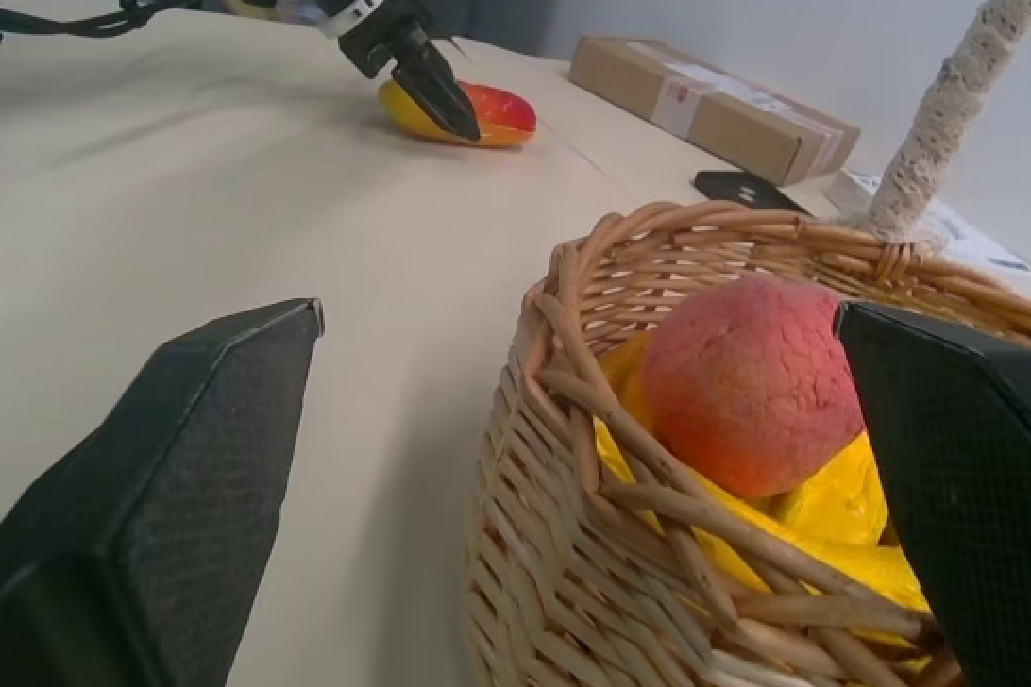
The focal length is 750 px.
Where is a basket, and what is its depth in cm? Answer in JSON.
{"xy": [605, 625], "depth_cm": 14.0}
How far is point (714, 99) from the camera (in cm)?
71.3
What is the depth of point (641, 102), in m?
0.752
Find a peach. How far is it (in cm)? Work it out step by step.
Pixel: (752, 399)
Endpoints: (731, 283), (768, 495)
Size in pixels = √((768 - 731)² + (495 - 283)²) = 215 px
Actual size ≈ 5.6 cm
Depth = focal length · actual size / size in pixels = 750 · 5.6 / 215 = 19.5 cm
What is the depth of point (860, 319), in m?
0.097
